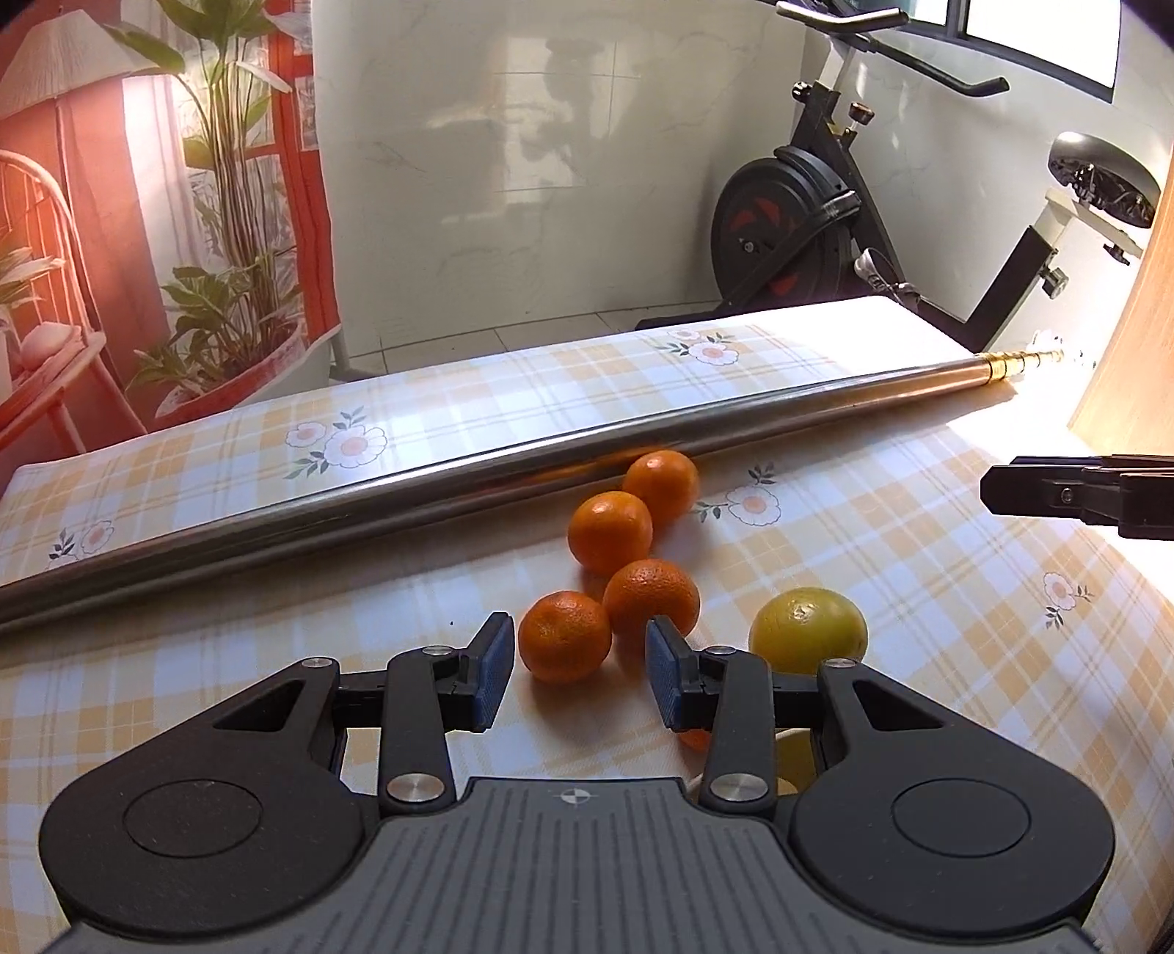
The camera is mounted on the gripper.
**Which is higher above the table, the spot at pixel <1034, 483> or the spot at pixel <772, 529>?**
The spot at pixel <1034, 483>.

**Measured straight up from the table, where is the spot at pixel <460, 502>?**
About 1.5 cm.

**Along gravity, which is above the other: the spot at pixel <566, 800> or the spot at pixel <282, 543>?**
The spot at pixel <566, 800>.

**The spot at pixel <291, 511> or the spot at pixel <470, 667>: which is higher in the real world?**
The spot at pixel <470, 667>.

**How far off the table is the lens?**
About 19.8 cm.

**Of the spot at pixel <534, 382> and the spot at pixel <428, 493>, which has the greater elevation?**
The spot at pixel <428, 493>.

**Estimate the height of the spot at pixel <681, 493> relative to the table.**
About 2.4 cm.

